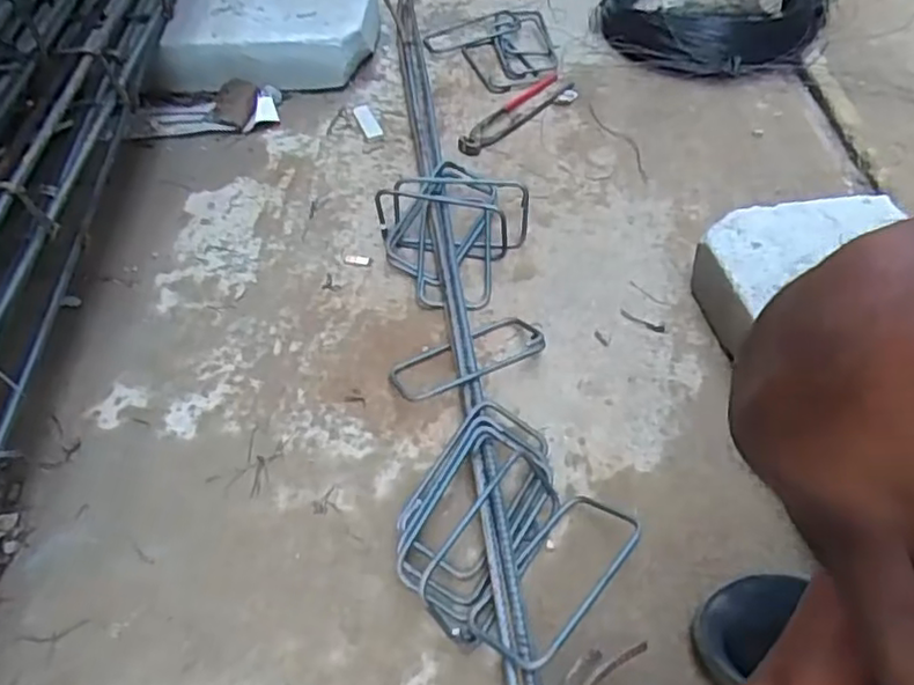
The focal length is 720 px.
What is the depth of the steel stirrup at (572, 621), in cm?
54.3
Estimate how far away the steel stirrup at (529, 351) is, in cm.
68.7
